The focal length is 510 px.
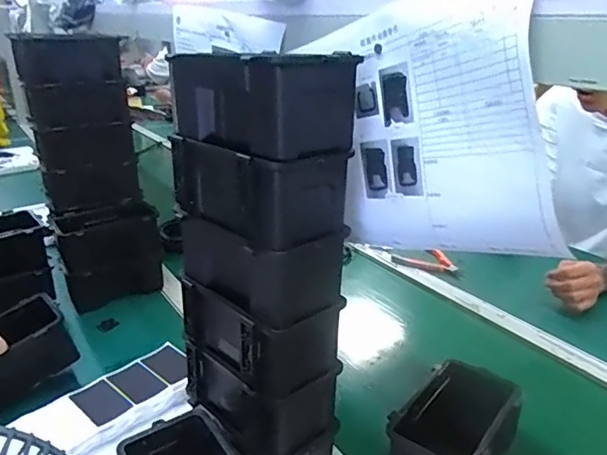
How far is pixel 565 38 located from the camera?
0.307 metres

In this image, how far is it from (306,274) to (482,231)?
157 millimetres

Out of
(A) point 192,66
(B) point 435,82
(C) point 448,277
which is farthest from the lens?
(C) point 448,277

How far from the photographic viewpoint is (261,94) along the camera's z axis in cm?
40.1

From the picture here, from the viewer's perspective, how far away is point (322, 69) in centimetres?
41.1

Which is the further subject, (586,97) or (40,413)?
(586,97)

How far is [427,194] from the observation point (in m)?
0.419

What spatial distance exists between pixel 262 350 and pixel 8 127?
85.70 inches

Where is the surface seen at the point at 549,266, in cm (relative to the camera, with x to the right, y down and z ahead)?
(47.7, 7.6, 99.9)

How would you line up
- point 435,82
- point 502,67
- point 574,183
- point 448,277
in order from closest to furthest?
point 502,67
point 435,82
point 448,277
point 574,183

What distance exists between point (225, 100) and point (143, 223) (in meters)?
0.520

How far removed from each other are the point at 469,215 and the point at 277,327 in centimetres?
19.4

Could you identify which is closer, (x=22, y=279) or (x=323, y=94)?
(x=323, y=94)

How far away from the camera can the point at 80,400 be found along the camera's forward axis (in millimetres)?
673

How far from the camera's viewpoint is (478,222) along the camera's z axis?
0.389 m

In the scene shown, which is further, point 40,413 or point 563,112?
point 563,112

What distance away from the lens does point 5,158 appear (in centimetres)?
182.8

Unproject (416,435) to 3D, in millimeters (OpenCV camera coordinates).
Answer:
(122, 225, 557)

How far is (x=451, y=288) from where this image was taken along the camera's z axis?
0.991 meters

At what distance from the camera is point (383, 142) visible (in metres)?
0.459

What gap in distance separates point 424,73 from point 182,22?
18.93 inches

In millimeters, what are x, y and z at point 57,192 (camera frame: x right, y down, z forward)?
(-461, -66, 965)

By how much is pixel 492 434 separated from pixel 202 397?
324mm
